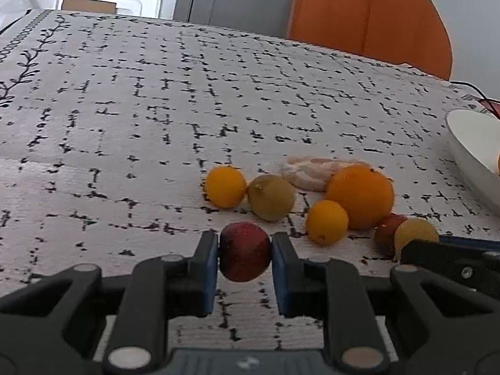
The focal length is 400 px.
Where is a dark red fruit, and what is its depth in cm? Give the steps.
Location: (245, 251)
Endpoints: (244, 221), (244, 282)
Size in pixels = 282 − 221 = 61 px
Actual size ≈ 2.3 cm
Depth = focal length × actual size / size in pixels = 400 × 2.3 / 61 = 15.1 cm
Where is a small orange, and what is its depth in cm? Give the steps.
Location: (225, 185)
Endpoints: (205, 177), (244, 197)
Size in pixels = √((244 − 205)² + (197 − 177)²) = 44 px
Actual size ≈ 2.5 cm
Depth = focal length × actual size / size in pixels = 400 × 2.5 / 44 = 22.7 cm
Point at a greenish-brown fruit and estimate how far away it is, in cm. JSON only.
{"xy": [271, 197], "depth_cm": 21.7}
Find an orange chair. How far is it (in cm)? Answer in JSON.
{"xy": [366, 14], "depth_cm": 86.7}
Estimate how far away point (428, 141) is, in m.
0.386
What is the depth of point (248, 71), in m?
0.411
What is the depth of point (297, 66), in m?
0.470
